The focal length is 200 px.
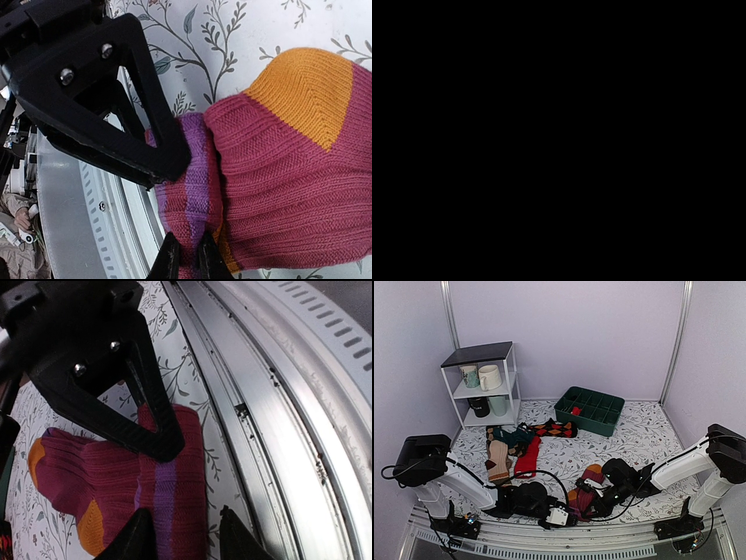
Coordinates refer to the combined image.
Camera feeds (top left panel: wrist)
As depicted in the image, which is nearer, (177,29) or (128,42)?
(128,42)

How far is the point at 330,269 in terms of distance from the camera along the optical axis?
2.42 inches

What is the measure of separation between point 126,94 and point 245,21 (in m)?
0.093

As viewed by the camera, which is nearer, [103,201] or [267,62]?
[267,62]

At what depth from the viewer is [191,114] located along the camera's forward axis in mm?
98

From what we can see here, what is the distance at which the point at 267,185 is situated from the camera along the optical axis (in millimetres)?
79

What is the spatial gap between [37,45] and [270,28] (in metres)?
0.119

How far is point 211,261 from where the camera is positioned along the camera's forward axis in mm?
64

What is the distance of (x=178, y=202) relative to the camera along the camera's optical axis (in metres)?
0.085

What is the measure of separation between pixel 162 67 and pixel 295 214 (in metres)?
0.134

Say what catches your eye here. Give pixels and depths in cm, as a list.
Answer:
- purple-striped cuff (197, 174): 8.8 cm

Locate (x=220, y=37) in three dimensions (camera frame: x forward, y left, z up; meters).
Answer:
(0.116, -0.021, 0.065)

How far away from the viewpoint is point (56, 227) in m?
0.313

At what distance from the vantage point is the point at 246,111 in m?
0.083

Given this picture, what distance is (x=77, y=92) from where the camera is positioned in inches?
2.97

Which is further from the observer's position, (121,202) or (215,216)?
(121,202)

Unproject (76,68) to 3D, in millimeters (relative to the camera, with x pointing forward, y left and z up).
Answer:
(69, 45, 28)
